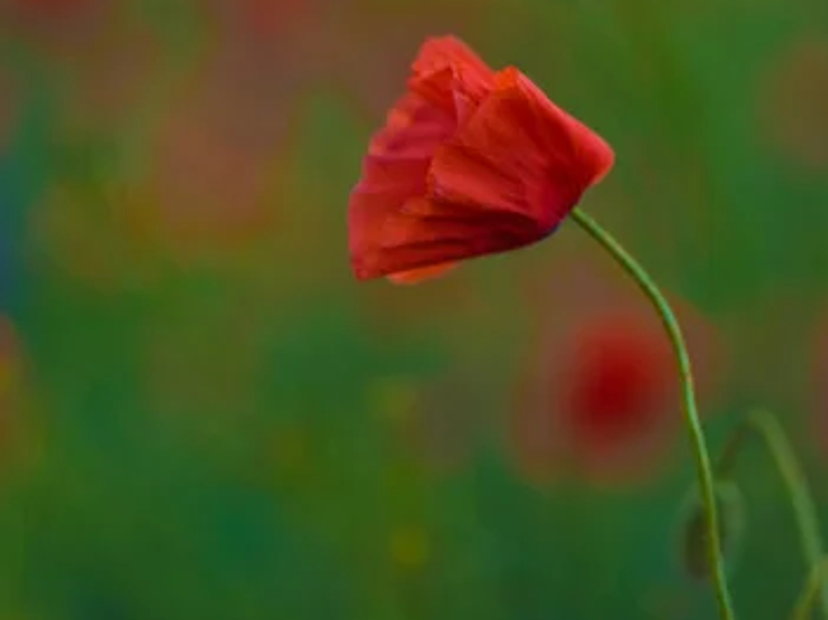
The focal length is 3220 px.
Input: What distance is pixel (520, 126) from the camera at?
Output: 405 mm.
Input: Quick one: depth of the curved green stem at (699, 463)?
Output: 394 mm.
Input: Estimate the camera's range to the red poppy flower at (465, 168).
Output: 406 mm.
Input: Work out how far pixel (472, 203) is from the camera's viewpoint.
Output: 406 mm.
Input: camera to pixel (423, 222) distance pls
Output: 411 mm.
